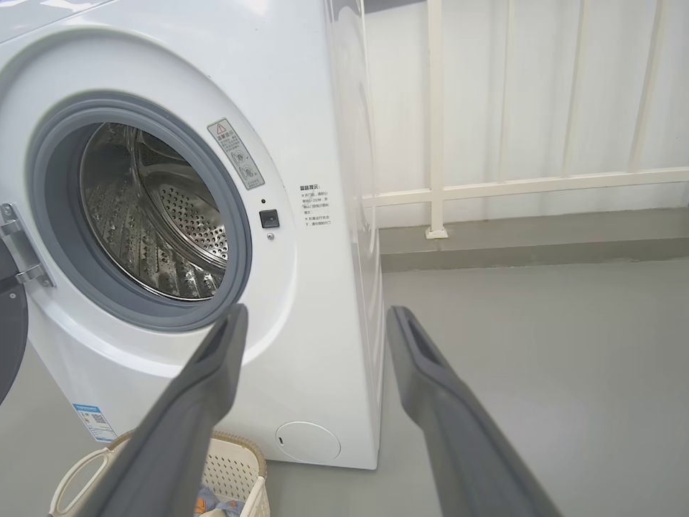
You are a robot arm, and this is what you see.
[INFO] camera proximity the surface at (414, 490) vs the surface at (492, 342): surface at (414, 490)
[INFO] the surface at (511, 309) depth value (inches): 38.4
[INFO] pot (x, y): pot not found
